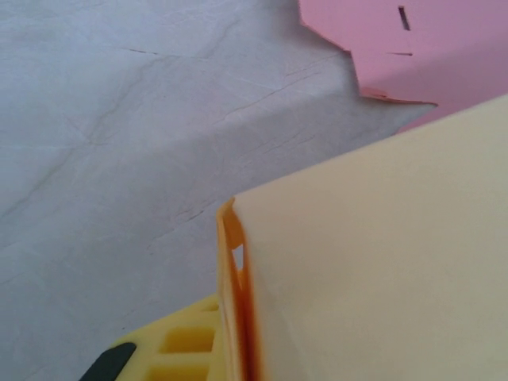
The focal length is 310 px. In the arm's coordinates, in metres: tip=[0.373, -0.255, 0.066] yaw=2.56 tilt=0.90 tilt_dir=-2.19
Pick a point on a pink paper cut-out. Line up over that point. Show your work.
Pink paper cut-out: at (438, 51)
Going straight down, the gripper lands at: (246, 318)
Offset right in the picture ≈ 0.125 m
Offset up in the picture ≈ 0.159 m
Picture right, in the arm's axes = (cos(yaw), sin(yaw)) = (cos(2.56), sin(2.56)) = (-0.836, 0.549)
Picture up, in the arm's axes = (-sin(yaw), cos(yaw)) = (-0.549, -0.836)
Move = offset right × picture right + offset up × picture up = 0.125 × (-0.836, 0.549) + 0.159 × (-0.549, -0.836) = (-0.192, -0.064) m
Goal = tip + move = (0.373, -0.255) + (-0.192, -0.064) = (0.181, -0.319) m
Length of the move = √((-0.192)² + (-0.064)²) = 0.202 m
Lined up before moving (within 0.02 m)? 0.202 ≥ 0.02, so no
